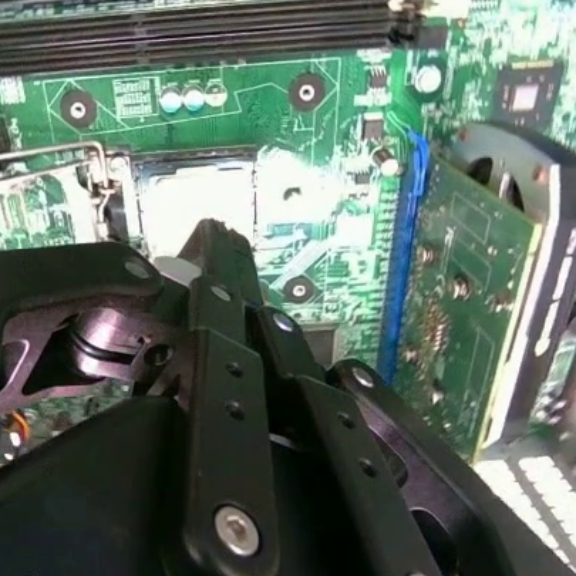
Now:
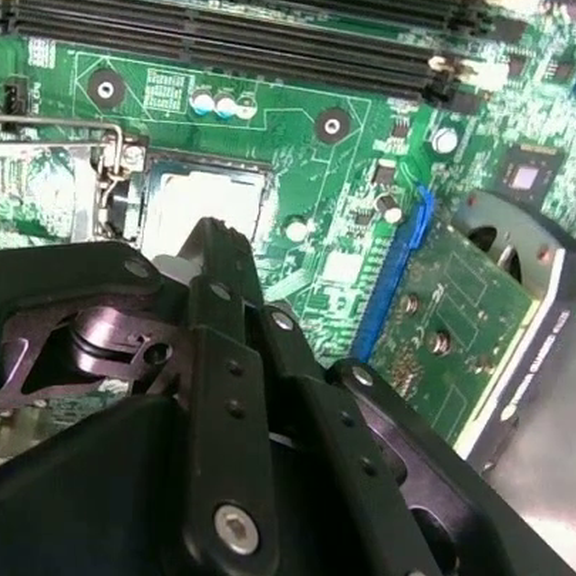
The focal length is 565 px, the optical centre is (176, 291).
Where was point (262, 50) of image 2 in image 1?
[216, 35]
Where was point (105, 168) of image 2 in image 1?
[95, 184]
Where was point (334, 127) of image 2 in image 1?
[309, 92]
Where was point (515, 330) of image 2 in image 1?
[524, 260]
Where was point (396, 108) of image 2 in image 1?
[368, 59]
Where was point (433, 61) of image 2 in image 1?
[392, 3]
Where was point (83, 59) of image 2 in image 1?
[49, 86]
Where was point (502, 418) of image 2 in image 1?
[537, 353]
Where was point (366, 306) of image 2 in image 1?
[388, 264]
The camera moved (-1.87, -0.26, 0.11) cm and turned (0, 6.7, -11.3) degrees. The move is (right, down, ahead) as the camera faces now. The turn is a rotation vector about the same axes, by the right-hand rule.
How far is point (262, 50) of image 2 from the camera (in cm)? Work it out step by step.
Match in image 1: (216, 35)
Lens distortion: small
Corrected for the turn = (216, 35) rotated by (0, -6.7, 11.3) degrees = (199, 43)
Shift in x = 199 - 262 = -63 px
Pixels from centre = 199 - 176 = 23 px
Depth = (focal length * move right - pixels from centre * move ahead) / shift = (565 * (-1.87) - 23 * 0.11) / (-63) = (-1056.55 - 2.53) / (-63) = -1059.08 / (-63) = 16.8 cm
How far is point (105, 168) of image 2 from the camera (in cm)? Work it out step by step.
Match in image 1: (95, 184)
Lens distortion: small
Corrected for the turn = (95, 184) rotated by (0, -6.7, 11.3) degrees = (50, 161)
Shift in x = 50 - 105 = -55 px
Pixels from centre = 50 - 176 = -126 px
Depth = (focal length * move right - pixels from centre * move ahead) / shift = (565 * (-1.87) - (-126) * 0.11) / (-55) = (-1056.55 - (-13.86)) / (-55) = -1042.69 / (-55) = 19.0 cm
